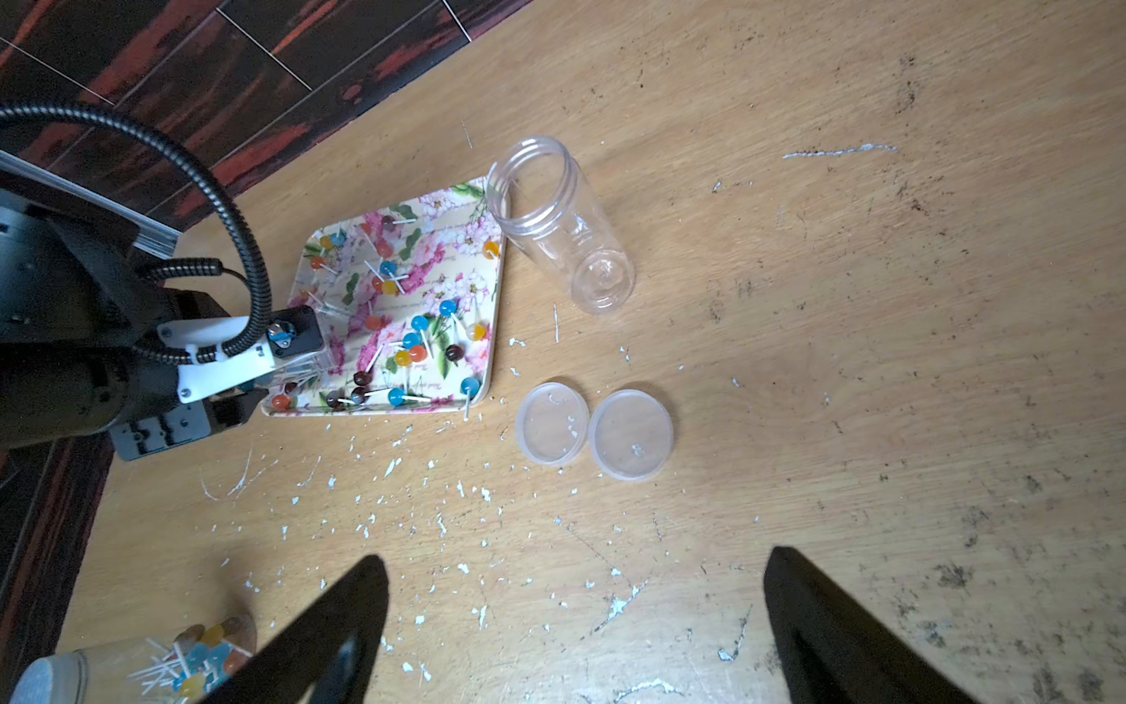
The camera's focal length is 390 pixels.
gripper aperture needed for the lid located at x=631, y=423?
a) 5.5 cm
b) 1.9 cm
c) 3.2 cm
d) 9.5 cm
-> a
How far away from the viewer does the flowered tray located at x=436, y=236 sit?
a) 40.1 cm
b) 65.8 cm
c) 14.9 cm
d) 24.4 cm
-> a
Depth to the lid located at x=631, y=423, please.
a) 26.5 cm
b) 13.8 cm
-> a
